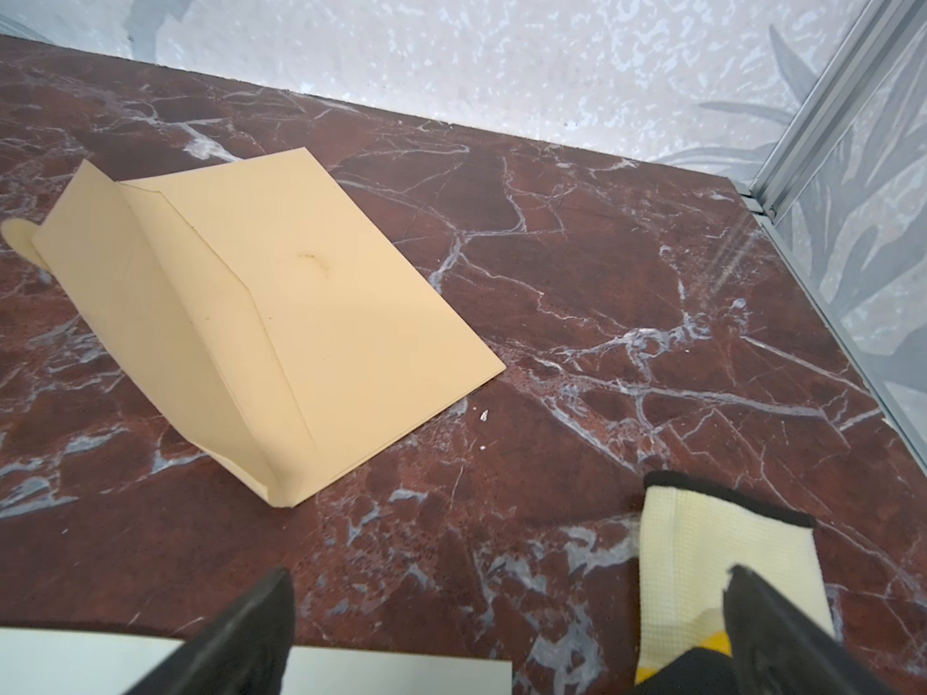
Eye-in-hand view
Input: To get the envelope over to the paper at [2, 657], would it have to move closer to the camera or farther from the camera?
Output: closer
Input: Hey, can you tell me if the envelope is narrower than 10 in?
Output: yes
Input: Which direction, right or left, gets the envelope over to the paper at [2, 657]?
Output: left
